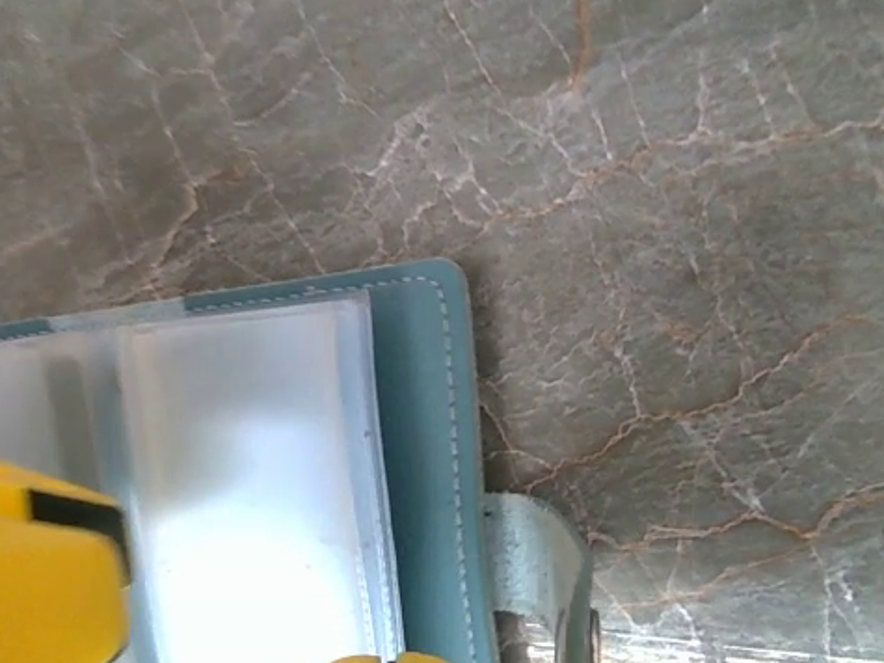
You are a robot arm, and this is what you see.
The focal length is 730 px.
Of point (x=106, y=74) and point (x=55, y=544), point (x=55, y=544) is higher.
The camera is 13 cm above the table.
